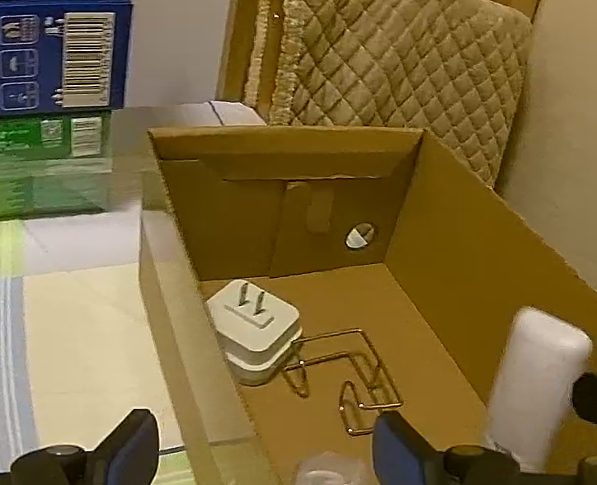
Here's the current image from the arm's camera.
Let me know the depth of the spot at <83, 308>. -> about 41.7 cm
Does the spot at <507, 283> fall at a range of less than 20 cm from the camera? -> nope
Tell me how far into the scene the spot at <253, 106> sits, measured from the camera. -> about 74.1 cm
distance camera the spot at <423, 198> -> about 46.6 cm
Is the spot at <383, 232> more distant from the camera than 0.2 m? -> yep
